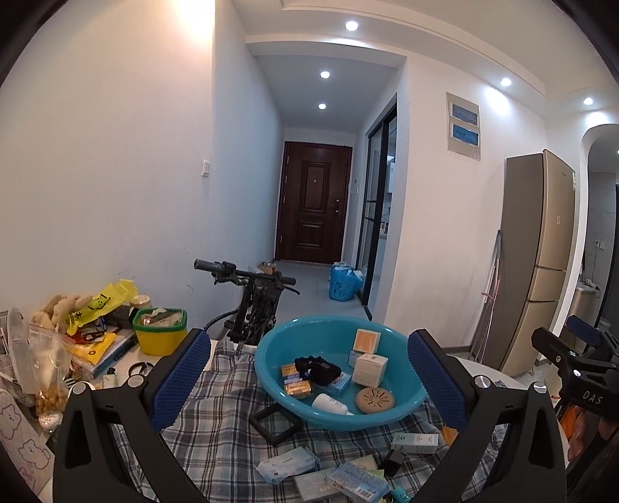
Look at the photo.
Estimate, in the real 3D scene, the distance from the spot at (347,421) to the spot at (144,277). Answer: 35.6 inches
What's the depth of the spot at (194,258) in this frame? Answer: 49.0 inches
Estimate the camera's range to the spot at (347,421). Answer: 10.5 inches
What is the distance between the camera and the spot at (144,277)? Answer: 31.3 inches
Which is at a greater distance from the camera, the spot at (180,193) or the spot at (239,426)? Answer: the spot at (180,193)
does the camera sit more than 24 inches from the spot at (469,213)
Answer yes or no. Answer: yes
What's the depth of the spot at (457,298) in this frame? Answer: 63.8 inches
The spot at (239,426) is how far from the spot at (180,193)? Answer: 41.3 inches
